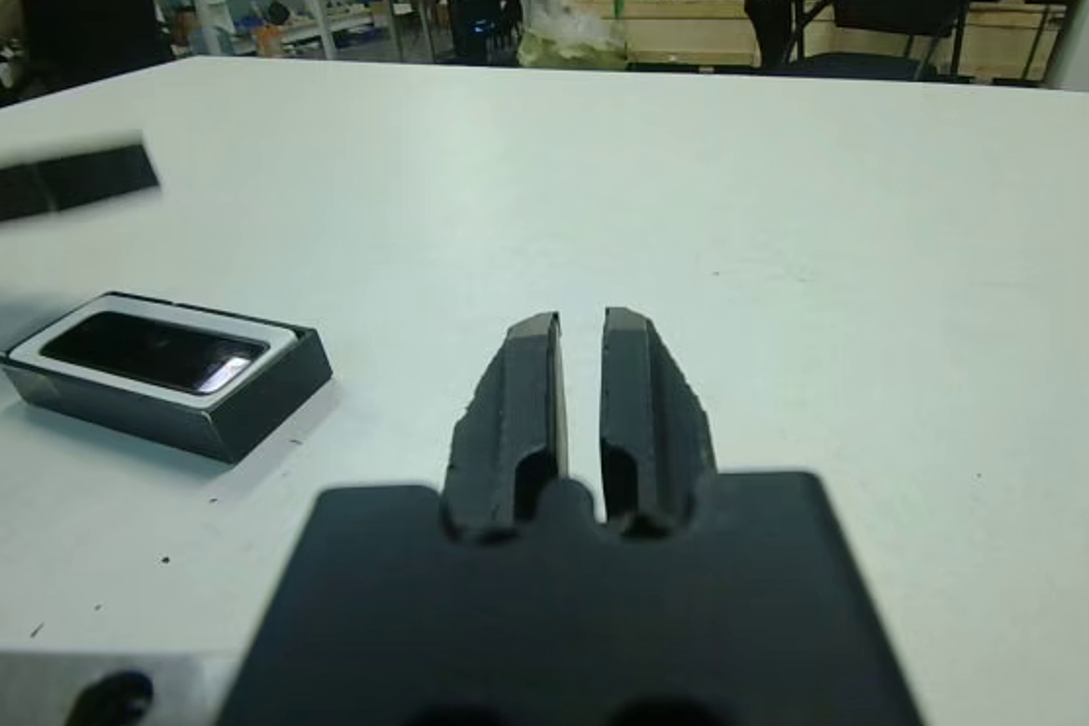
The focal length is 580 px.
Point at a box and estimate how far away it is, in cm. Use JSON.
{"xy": [230, 417], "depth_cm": 18.1}
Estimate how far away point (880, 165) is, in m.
0.368
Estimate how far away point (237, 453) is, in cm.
18.6
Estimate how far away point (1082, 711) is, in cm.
11.7
